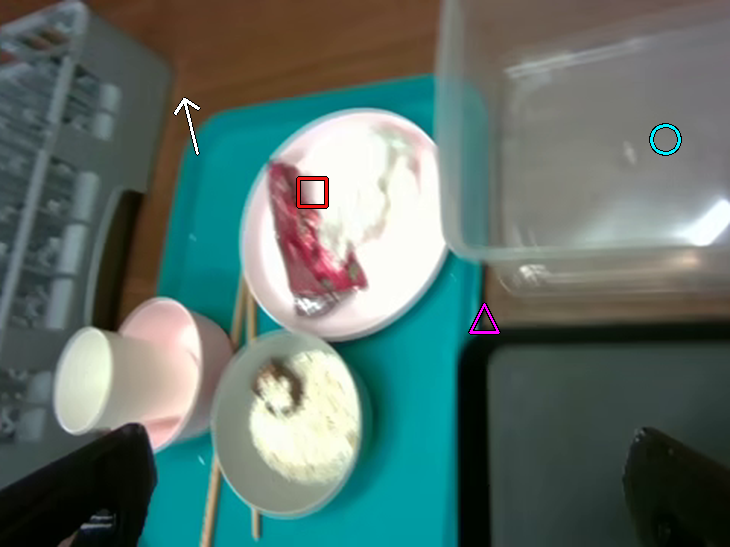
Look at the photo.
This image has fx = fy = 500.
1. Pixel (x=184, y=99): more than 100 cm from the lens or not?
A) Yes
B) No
B
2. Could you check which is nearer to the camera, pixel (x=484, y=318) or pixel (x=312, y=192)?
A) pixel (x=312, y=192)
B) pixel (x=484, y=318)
B
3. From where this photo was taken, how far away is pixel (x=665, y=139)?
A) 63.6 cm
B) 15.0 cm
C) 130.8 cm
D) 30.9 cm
D
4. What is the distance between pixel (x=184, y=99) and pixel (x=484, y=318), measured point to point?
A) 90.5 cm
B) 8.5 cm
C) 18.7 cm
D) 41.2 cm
D
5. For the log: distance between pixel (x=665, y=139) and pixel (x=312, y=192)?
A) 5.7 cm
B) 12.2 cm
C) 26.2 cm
C
